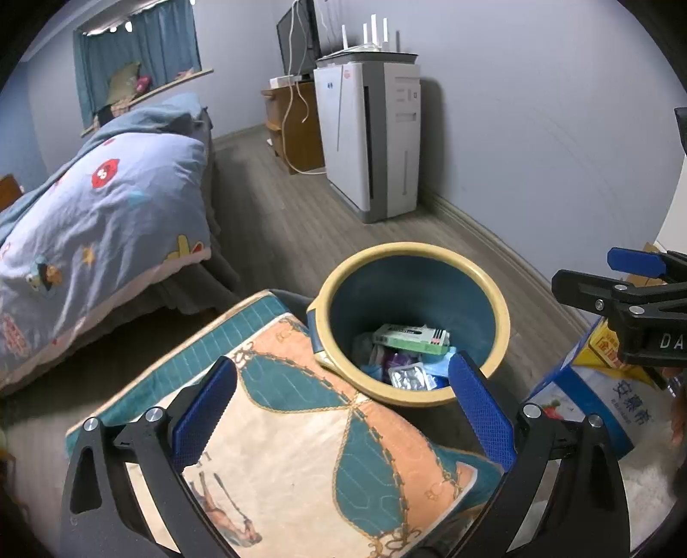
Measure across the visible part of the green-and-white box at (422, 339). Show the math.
Actual size: about 13.9 cm
Edges: (373, 333), (450, 343)
Size in the image = sqrt((450 - 373)^2 + (343 - 333)^2) = 78 px
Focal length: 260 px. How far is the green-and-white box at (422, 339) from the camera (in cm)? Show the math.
Depth = focal length * actual size / size in the image = 260 * 13.9 / 78 = 46.3 cm
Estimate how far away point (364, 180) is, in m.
0.82
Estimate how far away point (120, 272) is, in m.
0.36
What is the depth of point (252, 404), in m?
0.28
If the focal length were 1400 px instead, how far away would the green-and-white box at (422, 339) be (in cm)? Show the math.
Depth = focal length * actual size / size in the image = 1400 * 13.9 / 78 = 249.5 cm
